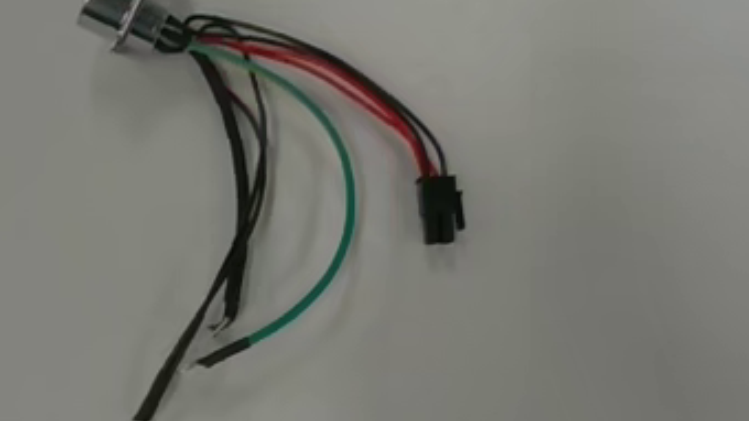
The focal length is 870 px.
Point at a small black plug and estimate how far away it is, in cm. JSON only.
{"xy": [441, 201], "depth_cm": 32.6}
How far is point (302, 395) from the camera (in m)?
0.31
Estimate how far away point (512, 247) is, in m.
0.33
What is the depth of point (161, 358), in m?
0.31
